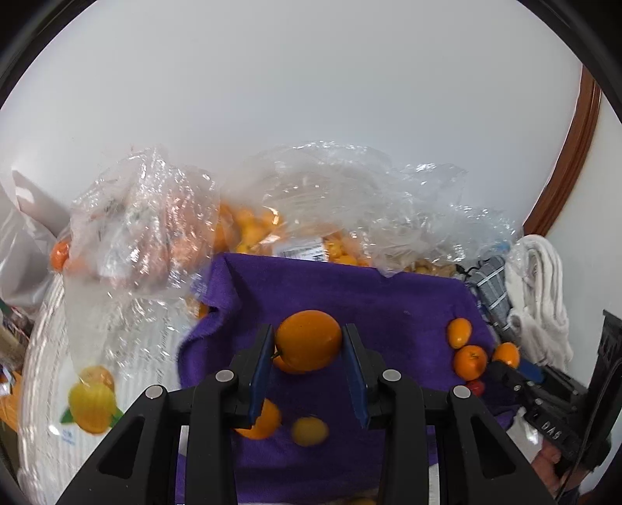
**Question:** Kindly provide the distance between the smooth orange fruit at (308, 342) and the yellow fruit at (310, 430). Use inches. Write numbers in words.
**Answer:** three inches

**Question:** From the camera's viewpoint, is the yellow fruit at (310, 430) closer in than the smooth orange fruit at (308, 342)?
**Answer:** no

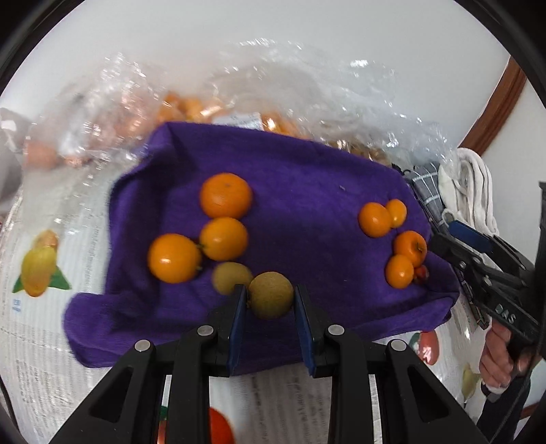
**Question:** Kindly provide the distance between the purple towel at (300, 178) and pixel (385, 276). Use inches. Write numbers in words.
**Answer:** six inches

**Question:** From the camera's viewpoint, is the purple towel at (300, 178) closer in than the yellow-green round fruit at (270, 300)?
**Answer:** no

